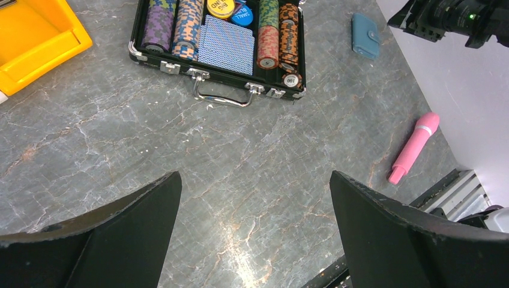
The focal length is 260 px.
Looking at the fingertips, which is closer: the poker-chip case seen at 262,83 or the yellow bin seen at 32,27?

The poker-chip case

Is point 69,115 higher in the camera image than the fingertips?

Yes

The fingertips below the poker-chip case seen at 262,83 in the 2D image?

Yes

